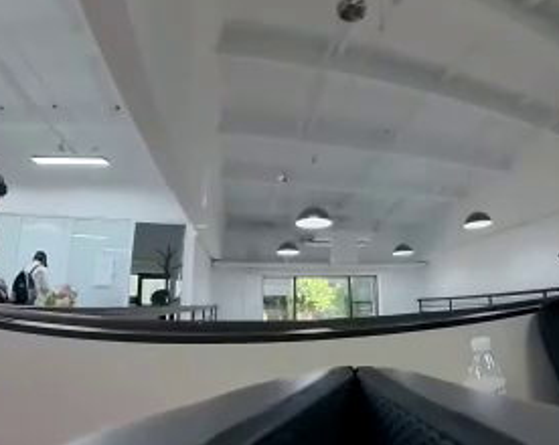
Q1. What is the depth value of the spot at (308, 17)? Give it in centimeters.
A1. 265.8cm

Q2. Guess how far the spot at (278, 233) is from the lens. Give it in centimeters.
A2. 637.1cm

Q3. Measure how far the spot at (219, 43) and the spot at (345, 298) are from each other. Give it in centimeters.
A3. 472.6cm

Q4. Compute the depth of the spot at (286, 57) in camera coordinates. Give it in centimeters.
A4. 307.1cm

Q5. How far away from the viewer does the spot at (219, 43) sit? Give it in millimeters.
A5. 3027mm

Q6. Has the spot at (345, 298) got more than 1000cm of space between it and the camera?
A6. No

